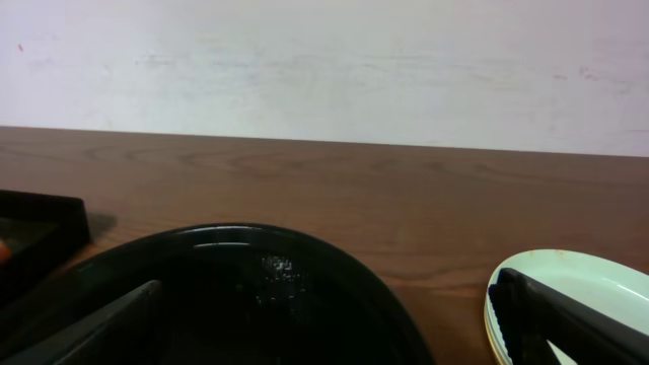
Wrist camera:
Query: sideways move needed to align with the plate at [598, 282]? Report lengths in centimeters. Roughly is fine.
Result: 26 cm right
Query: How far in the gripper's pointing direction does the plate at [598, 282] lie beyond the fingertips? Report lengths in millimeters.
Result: approx. 167 mm
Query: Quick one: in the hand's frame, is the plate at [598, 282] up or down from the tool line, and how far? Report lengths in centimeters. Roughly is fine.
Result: 14 cm down
